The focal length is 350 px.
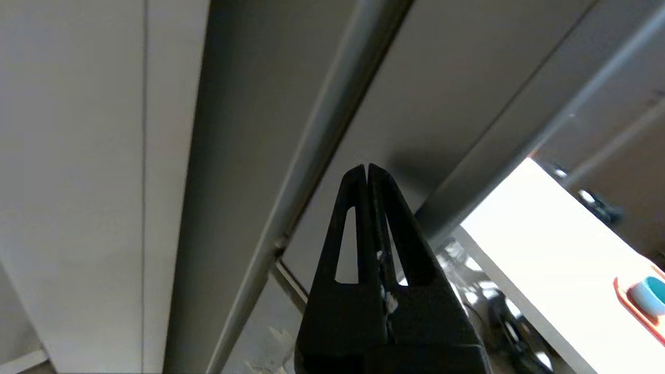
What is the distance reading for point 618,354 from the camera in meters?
0.677

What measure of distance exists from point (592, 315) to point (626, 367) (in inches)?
4.09

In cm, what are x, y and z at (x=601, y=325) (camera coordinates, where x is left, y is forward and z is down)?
(-56.5, 71.8, 29.0)

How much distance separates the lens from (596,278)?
82.1cm

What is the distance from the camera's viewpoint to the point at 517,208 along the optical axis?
925mm

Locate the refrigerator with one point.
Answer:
(423, 91)

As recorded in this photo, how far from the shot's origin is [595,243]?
0.924m

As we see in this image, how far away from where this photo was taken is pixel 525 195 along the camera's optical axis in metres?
0.989

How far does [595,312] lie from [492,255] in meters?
0.246

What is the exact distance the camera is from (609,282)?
82.5 centimetres

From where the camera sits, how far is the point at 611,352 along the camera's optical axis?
67.4 cm

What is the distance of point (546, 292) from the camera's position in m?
0.733

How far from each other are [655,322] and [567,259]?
21.8cm

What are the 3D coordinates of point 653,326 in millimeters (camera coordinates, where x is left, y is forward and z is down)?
(-717, 766, 312)
